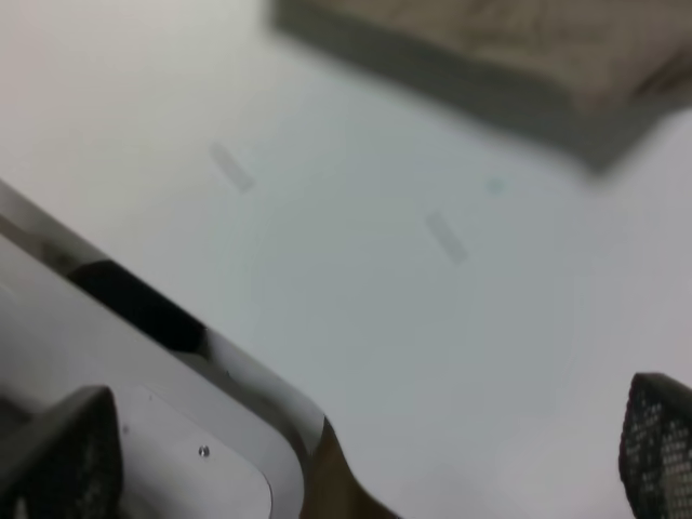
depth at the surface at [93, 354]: 55.5 centimeters
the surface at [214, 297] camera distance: 36.4 centimeters
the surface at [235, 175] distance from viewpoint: 35.8 centimeters
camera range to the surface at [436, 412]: 36.1 centimeters
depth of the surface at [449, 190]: 35.2 centimeters
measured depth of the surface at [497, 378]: 35.5 centimeters
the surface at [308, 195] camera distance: 35.6 centimeters
